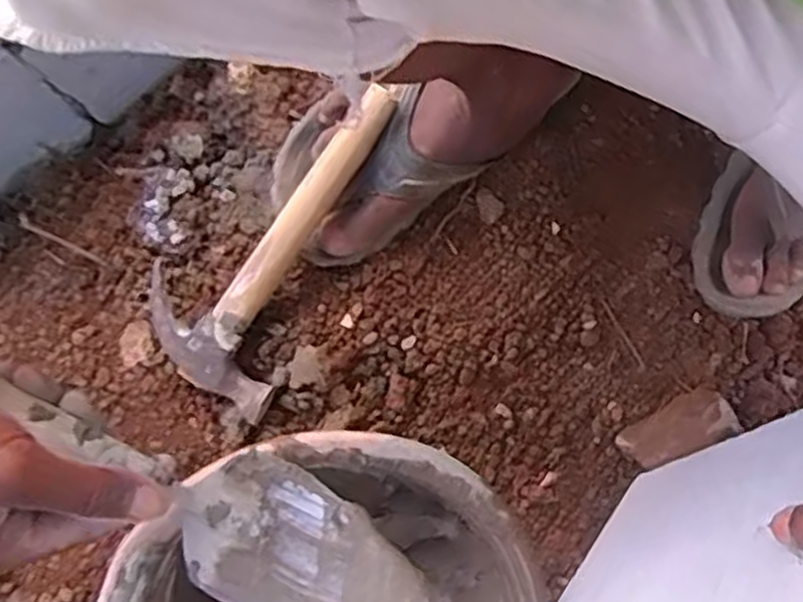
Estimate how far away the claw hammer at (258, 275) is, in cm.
56.9
